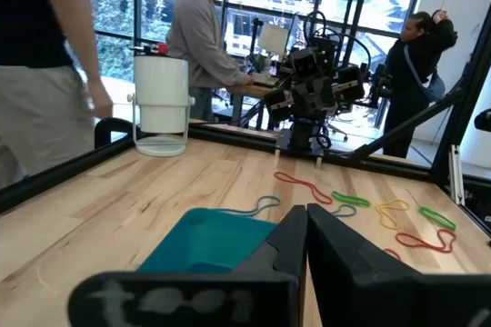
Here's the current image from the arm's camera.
Approach-axis distance from fingertips to the teal bin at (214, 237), please.
A: 115 millimeters
B: 195 millimeters
C: 332 millimeters
D: 67 millimeters
=> B
How far laterally do the gripper fingers have to travel to be aligned with the teal bin?
A: left: 89 millimeters
B: right: 89 millimeters
=> A
